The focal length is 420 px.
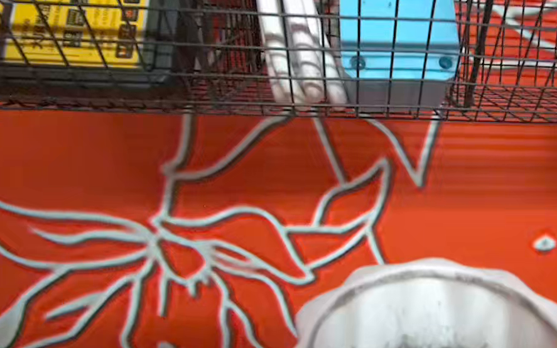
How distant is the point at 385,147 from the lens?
0.324 m

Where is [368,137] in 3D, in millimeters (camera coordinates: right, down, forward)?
(70, -26, 324)

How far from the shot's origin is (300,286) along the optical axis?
37.1 centimetres

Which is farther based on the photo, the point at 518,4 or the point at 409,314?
the point at 518,4

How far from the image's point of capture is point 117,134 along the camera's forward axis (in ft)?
1.174

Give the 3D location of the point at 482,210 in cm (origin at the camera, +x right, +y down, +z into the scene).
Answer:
(17.0, 3.0, 32.7)

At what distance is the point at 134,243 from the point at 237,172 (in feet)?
0.321

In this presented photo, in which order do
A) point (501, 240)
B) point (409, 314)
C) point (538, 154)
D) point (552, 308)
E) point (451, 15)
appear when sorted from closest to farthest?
1. point (552, 308)
2. point (409, 314)
3. point (451, 15)
4. point (538, 154)
5. point (501, 240)

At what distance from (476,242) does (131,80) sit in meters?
0.282

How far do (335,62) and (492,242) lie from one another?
249mm

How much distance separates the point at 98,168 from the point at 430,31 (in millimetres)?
288

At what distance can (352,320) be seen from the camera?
0.112 meters

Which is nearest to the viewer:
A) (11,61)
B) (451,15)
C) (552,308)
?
(552,308)

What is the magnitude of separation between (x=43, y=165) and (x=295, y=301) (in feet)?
0.684

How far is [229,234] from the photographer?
367 millimetres

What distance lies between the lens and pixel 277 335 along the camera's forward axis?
38.7cm

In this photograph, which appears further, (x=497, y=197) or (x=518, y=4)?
(x=497, y=197)

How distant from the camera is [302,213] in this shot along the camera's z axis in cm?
35.2

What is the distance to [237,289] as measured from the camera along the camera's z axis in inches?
14.95

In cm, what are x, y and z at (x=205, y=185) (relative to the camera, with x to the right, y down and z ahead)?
(-5.1, 0.7, 35.8)

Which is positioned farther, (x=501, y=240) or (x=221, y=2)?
(x=501, y=240)

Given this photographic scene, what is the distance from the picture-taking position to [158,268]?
0.385 meters

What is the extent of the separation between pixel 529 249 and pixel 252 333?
0.249 meters
